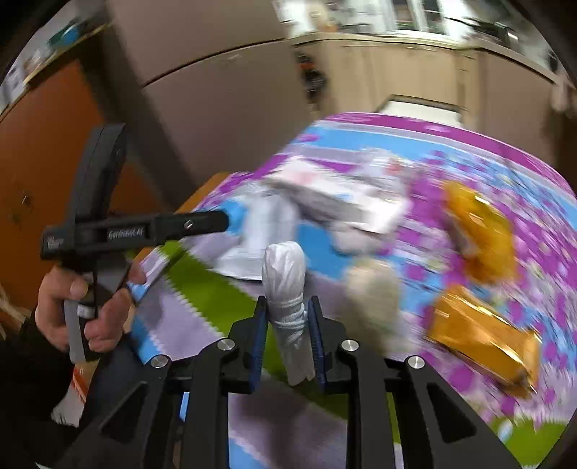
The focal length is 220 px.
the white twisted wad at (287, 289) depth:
11.0 centimeters
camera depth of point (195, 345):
19.3 centimeters
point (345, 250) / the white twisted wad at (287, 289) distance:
11.4 centimeters
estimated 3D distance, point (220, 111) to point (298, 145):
29.4 centimeters
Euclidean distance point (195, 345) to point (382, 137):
43.8 centimeters
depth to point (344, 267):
20.8 centimeters
